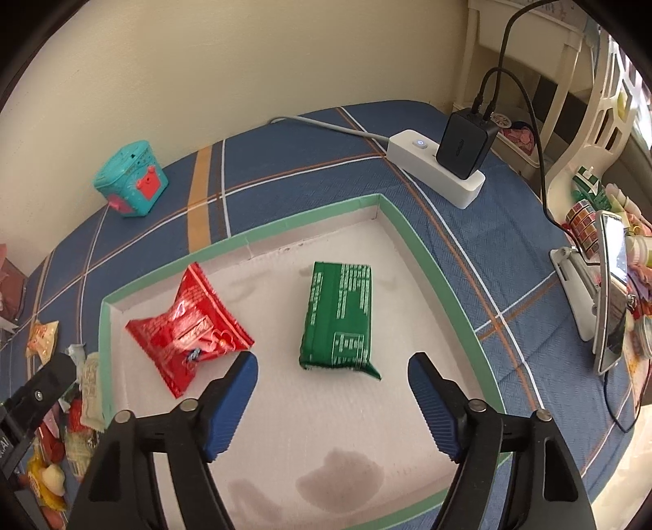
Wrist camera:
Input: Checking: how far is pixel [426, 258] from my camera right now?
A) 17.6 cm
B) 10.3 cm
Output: A
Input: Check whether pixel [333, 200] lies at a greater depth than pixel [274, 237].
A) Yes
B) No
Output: A
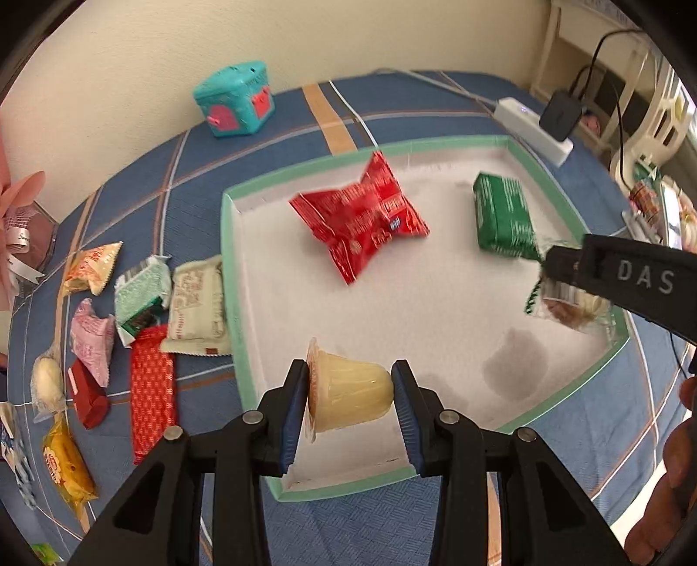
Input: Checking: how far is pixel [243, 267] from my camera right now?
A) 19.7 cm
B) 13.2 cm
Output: A
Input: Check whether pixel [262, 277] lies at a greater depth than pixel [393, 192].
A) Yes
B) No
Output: A
